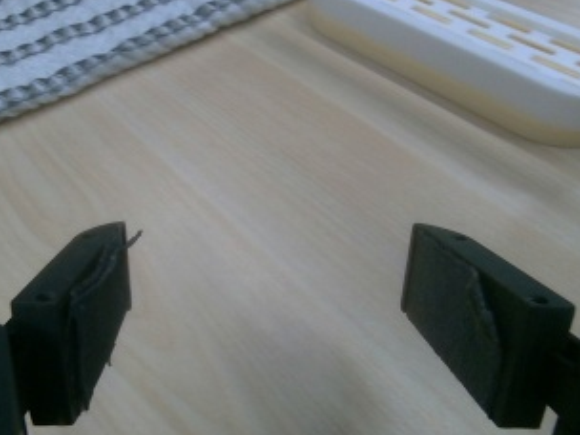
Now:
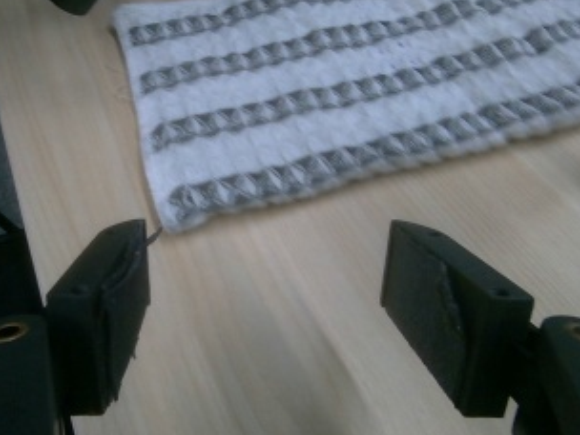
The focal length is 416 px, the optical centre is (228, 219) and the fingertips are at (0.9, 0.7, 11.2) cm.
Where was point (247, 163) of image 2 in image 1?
[18, 81]
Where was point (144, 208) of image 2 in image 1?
out of view
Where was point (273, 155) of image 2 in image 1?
[39, 72]
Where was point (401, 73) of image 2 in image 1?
[142, 1]
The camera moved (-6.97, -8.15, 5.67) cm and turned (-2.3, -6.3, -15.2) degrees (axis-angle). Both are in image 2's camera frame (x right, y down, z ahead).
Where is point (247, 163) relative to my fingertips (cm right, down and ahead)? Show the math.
Same point in image 1: (18, 81)
Lens distortion: small
With the camera's turn undone = (18, 81) rotated by (2.3, 6.3, 15.2) degrees = (113, 25)
Disparity in y = 25 - 163 = -138 px
Pixels from centre = 25 - 219 = -194 px
Depth = (focal length * move down - pixels from centre * move ahead) / disparity = (416 * (-8.15) - (-194) * 5.67) / (-138) = (-3390.4 - (-1099.98)) / (-138) = -2290.42 / (-138) = 16.6 cm
Right of the camera = (x - centre x) * depth / focal length = (247 - 228) * 16.6 / 416 = 0.8 cm
Down from the camera = (y - centre y) * depth / focal length = (163 - 219) * 16.6 / 416 = -2.2 cm
Offset = (right, down, depth) - fingertips = (0.8, -2.2, 16.6) - (0.9, 0.7, 11.2) = (-0.1, -2.9, 5.4) cm
Between the fingers? no
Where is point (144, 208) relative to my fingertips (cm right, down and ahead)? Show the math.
Same point in image 1: out of view, so can't triangulate
Depth by eye: about 15.7 cm
Right of the camera = (x - centre x) * depth / focal length = (144 - 228) * 15.7 / 416 = -3.2 cm
Down from the camera = (y - centre y) * depth / focal length = (208 - 219) * 15.7 / 416 = -0.4 cm
Offset = (right, down, depth) - fingertips = (-3.2, -0.4, 15.7) - (0.9, 0.7, 11.2) = (-4.1, -1.1, 4.5) cm
Between the fingers? no
